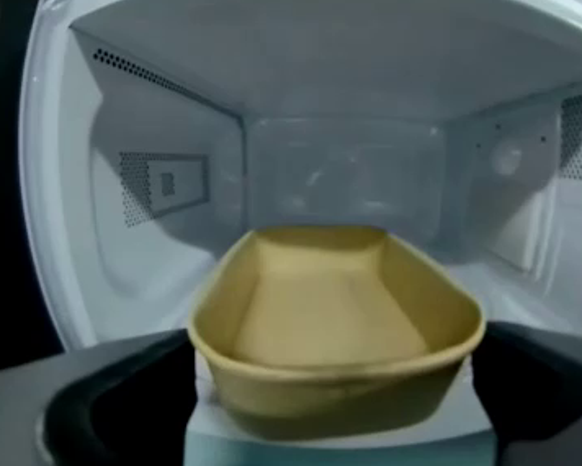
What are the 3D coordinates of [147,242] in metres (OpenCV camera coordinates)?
(-0.115, 0.009, 0.191)

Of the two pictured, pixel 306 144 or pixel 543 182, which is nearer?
pixel 543 182

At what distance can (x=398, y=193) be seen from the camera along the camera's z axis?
13.66 inches

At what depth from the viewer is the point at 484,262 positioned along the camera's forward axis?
219 millimetres

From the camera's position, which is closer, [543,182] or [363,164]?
[543,182]

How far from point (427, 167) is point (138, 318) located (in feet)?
1.271

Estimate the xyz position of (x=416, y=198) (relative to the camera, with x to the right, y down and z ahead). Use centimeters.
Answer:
(19.1, -5.1, 34.4)

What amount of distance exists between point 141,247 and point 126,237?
1.9 cm

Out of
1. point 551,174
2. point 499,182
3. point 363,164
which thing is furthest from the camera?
point 363,164

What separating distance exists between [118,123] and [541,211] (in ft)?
1.019

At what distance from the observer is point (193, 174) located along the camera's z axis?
10.21 inches

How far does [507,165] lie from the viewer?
6.85 inches

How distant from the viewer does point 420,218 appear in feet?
1.144

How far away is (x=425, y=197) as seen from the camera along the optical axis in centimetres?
33.9

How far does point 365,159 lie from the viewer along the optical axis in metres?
0.340

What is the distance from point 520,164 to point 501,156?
33 millimetres

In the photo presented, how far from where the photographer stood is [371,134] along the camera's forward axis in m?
0.328
